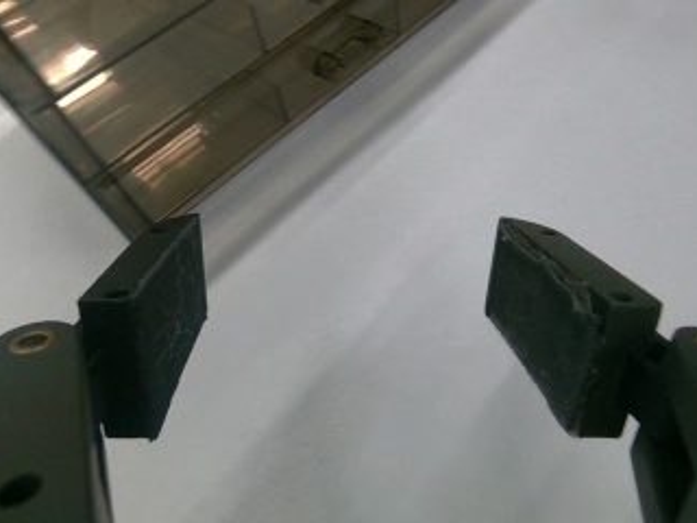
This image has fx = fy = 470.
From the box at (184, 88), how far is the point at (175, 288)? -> Roughly 9.6 centimeters.
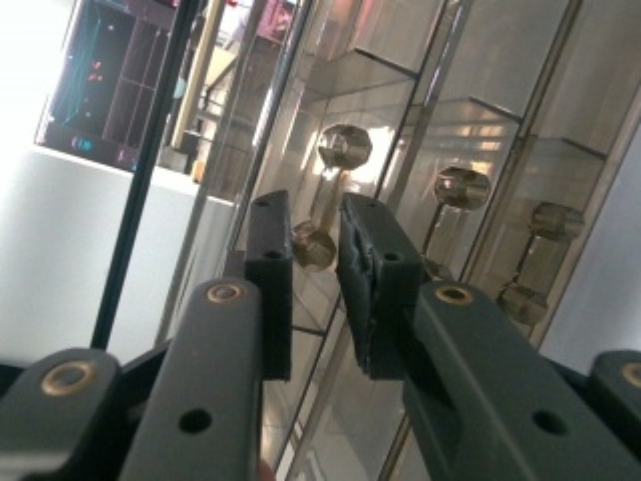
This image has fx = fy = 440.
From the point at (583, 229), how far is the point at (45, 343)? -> Roughly 135.4 centimeters.
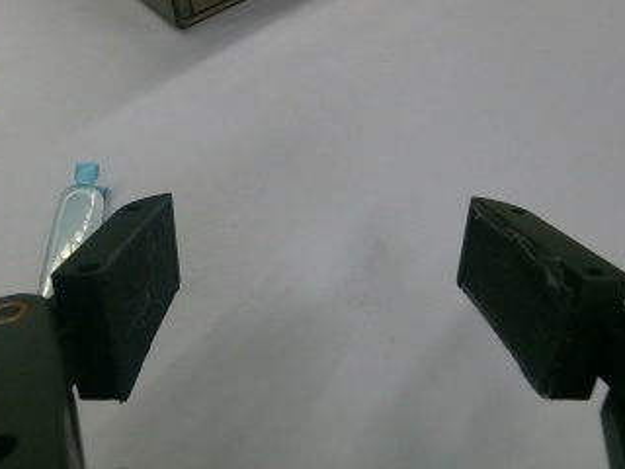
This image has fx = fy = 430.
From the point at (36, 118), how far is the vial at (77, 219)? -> Roughly 6.1 centimeters.
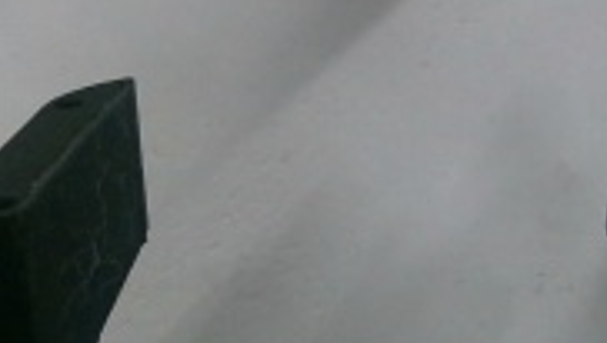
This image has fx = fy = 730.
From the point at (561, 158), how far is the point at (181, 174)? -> Roughly 7.2 centimeters.
